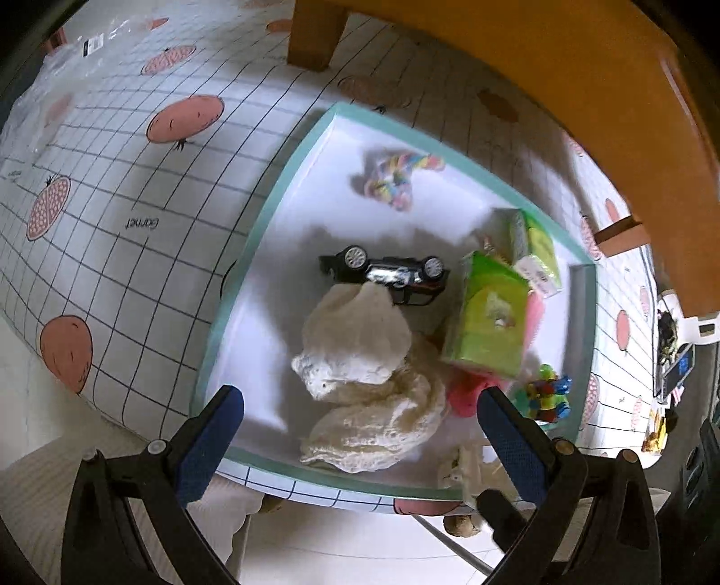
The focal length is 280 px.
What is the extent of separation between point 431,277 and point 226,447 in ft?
0.418

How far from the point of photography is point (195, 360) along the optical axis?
0.141m

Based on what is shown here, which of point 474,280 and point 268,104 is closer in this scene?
point 474,280

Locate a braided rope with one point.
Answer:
[396,176]

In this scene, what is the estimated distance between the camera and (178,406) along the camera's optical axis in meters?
0.131

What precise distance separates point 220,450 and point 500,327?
0.142 metres

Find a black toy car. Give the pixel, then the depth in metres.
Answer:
[386, 269], 0.139 metres

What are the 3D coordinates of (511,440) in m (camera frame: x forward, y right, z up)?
(0.078, 0.054, -0.046)

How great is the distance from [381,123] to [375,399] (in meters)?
0.182

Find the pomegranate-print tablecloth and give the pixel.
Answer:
(134, 224)

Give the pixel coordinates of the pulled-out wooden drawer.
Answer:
[585,67]

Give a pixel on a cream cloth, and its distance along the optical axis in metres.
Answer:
[360,341], 0.110 metres

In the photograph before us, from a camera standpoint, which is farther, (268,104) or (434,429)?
(268,104)

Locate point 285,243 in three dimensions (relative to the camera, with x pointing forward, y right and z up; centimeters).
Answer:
(15.9, -4.4, 4.0)

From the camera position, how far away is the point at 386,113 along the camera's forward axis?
201 millimetres

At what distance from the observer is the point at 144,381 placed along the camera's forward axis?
128 millimetres

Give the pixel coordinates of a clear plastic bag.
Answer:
[45,67]

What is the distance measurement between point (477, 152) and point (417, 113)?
7.0cm

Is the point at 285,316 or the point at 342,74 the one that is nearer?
the point at 285,316

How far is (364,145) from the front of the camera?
18.4 cm

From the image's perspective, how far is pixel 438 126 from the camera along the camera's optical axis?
21.5cm

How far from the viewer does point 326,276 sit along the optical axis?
0.163 m

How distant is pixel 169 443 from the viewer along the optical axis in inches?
2.45
